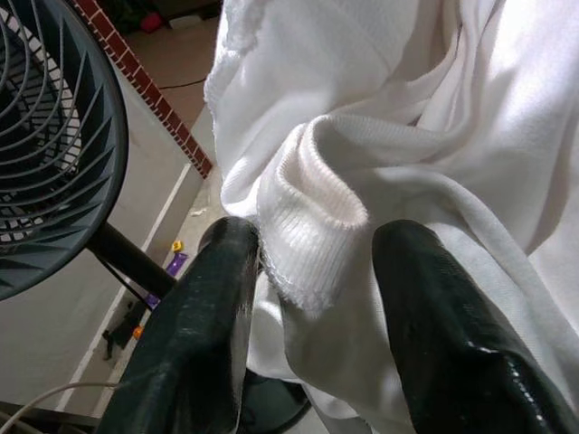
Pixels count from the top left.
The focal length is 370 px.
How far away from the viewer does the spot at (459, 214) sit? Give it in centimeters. Looking through the camera, the spot at (459, 214) is about 10.5 centimeters away.
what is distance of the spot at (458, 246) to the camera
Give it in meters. The camera is separated from the spot at (458, 246) by 0.106 meters.
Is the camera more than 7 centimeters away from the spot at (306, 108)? yes
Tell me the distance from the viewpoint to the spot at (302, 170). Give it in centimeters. The distance from the camera to the spot at (302, 170) is 8.0 centimeters.
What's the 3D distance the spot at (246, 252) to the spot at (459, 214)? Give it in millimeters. The spot at (459, 214) lies at a distance from the spot at (246, 252) of about 67 millimeters.
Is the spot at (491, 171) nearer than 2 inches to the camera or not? no
